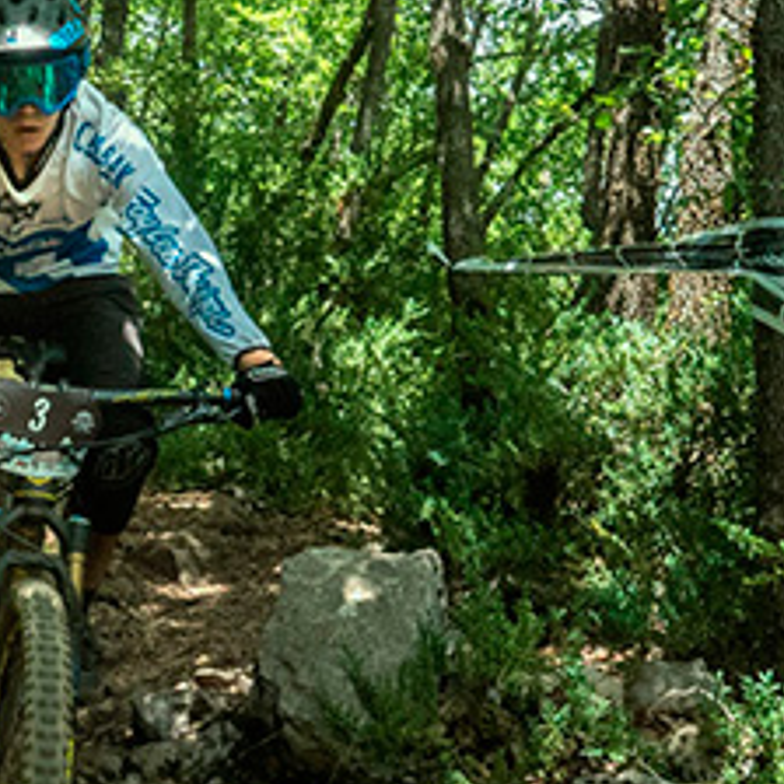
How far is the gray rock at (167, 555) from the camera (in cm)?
797.7
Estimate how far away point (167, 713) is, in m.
6.219
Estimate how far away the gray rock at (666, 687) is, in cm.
642.6
